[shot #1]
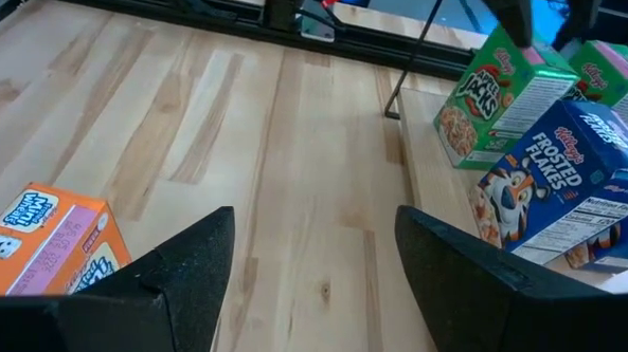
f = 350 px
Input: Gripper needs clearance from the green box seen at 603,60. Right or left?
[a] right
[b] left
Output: [b]
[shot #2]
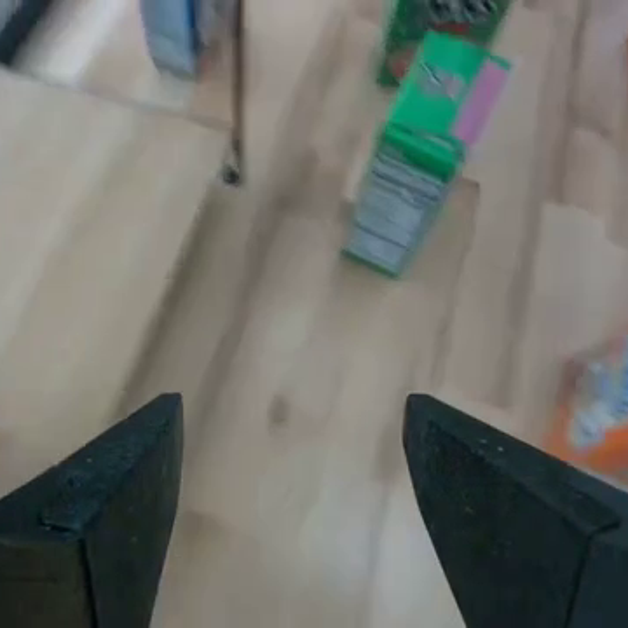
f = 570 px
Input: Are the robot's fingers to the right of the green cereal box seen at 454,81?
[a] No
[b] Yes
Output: [a]
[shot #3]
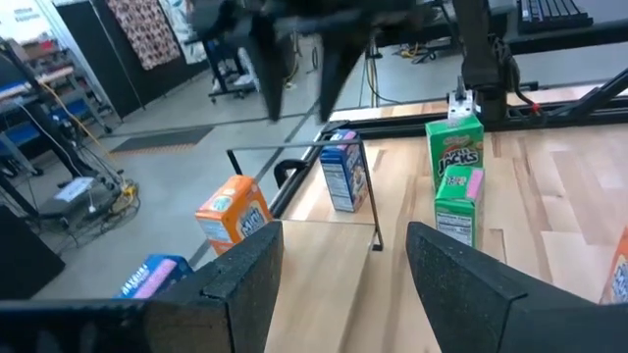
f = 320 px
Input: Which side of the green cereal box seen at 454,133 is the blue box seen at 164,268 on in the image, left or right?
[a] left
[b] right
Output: [a]
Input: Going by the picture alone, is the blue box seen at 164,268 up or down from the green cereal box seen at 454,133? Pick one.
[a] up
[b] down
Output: [b]
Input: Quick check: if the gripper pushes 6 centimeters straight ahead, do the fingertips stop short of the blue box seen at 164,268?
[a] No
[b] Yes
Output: [b]
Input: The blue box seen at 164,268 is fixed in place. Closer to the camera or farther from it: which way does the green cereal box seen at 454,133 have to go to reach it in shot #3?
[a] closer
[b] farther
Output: [a]
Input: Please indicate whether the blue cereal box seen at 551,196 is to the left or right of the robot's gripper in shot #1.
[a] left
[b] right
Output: [b]
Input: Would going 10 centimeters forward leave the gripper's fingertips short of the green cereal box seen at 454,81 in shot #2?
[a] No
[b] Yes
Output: [b]
